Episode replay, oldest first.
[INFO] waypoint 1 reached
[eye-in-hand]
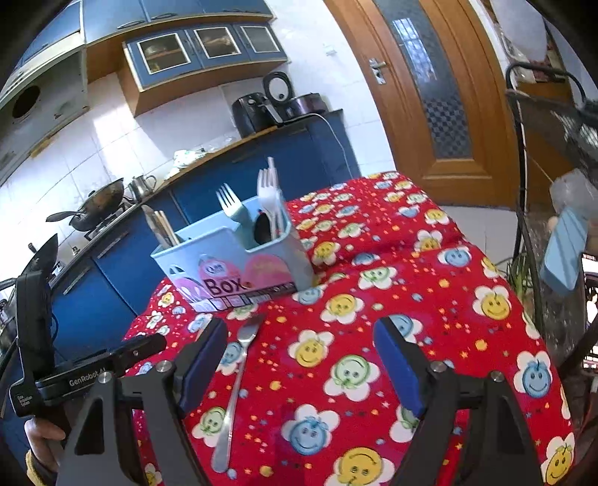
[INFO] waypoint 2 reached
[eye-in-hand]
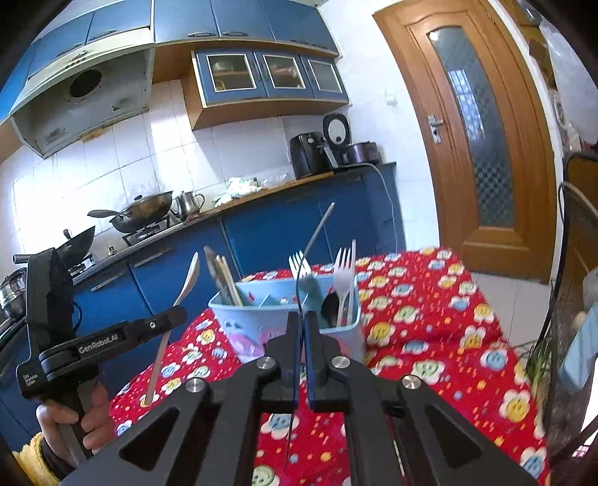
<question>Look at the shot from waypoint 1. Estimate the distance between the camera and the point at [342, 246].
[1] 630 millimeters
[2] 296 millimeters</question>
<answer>2</answer>
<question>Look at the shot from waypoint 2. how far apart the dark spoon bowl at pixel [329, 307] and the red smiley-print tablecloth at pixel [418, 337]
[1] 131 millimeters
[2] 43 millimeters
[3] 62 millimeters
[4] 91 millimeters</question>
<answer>1</answer>
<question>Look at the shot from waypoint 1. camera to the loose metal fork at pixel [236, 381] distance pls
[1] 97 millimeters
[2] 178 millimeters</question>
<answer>2</answer>
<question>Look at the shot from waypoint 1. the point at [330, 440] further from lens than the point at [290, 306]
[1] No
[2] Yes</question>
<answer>1</answer>
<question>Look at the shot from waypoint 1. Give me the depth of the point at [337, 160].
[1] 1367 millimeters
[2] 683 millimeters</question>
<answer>1</answer>
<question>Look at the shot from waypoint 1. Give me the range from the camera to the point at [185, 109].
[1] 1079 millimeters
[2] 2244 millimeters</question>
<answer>1</answer>
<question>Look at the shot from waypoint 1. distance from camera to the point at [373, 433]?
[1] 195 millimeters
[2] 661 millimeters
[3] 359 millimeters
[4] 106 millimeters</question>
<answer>4</answer>
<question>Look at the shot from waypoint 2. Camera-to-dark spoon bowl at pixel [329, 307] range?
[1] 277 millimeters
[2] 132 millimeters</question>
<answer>1</answer>
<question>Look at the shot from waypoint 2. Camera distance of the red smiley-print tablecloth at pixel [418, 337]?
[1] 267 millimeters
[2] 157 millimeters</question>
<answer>1</answer>
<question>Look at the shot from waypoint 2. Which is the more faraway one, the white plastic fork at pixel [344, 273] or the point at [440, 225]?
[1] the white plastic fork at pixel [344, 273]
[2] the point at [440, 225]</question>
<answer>2</answer>
